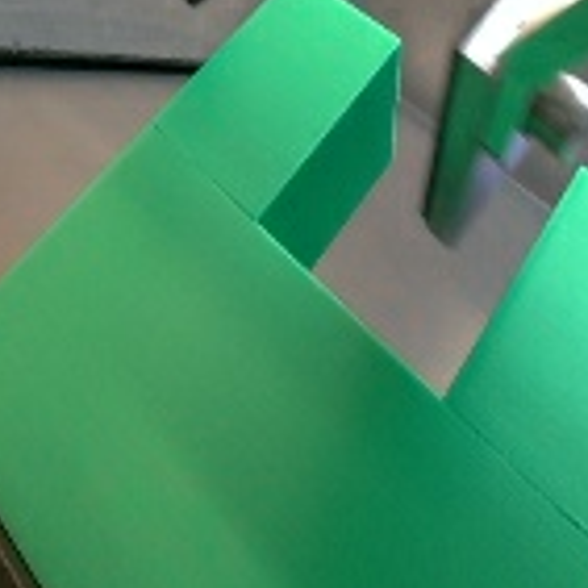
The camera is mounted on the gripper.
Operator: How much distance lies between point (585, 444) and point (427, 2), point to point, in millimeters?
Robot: 494 mm
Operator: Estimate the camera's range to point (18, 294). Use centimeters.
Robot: 12 cm
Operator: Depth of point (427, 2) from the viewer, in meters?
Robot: 0.55 m
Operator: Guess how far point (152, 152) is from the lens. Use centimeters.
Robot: 14 cm
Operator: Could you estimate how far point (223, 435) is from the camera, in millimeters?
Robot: 110 mm
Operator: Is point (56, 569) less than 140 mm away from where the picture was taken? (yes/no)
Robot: Yes
